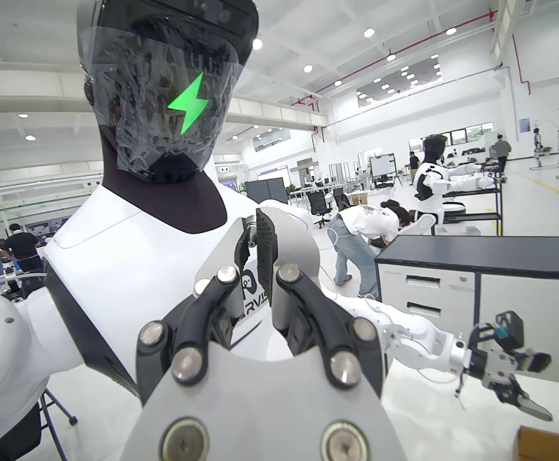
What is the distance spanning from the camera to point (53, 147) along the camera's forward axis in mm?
4153

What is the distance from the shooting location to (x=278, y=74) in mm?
4967

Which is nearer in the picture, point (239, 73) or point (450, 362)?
point (239, 73)

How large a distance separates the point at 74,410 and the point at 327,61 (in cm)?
671.9

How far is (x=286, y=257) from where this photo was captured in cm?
9.9

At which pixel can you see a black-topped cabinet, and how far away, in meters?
[436, 279], 0.797 meters

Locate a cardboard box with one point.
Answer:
[538, 443]

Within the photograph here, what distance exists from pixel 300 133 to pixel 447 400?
701.5 centimetres

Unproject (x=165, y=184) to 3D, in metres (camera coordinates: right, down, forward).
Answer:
(-0.137, -0.048, 0.269)

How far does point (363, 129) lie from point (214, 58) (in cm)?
725.1

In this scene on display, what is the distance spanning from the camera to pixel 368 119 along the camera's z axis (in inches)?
242.55

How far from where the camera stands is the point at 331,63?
4.789 m

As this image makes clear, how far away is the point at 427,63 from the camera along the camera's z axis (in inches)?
196.07

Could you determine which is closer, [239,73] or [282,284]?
[282,284]

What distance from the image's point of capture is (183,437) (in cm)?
4.3

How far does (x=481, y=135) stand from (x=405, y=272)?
20.167 feet

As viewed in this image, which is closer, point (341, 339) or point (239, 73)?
point (341, 339)

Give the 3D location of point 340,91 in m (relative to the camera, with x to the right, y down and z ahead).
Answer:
(2.155, -4.078, 6.406)

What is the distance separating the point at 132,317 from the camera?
191 mm
